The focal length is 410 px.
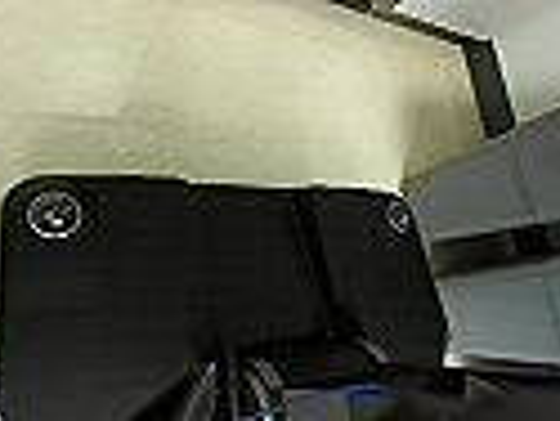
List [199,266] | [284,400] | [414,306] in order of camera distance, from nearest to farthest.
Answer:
[284,400], [199,266], [414,306]

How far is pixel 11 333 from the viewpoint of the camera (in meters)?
0.41

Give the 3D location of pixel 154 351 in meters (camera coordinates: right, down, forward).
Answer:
(-0.143, 0.161, 0.461)

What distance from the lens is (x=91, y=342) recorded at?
0.44m

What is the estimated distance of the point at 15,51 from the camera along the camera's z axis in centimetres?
76.2

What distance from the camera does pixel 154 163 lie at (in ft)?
2.76

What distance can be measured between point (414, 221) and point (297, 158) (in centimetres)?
38.5

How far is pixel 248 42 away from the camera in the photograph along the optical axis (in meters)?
1.06

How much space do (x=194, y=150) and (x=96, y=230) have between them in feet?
1.48

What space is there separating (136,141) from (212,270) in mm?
416

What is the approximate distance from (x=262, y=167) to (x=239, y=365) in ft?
1.93

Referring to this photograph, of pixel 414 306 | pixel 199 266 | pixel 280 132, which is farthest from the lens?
pixel 280 132

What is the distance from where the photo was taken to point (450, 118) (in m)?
1.43

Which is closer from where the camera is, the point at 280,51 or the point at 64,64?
the point at 64,64

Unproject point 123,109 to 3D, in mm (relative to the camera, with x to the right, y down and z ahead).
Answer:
(-325, -209, 838)

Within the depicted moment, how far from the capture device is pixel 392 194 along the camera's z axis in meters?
0.74

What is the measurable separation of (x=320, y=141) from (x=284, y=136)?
11.2 cm

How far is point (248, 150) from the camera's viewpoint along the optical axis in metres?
0.97

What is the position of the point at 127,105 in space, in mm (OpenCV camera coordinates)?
(-319, -221, 846)

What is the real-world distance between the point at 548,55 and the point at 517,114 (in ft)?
0.66

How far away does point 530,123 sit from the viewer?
35.44 inches

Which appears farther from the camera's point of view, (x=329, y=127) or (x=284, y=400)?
(x=329, y=127)

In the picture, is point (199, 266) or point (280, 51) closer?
point (199, 266)
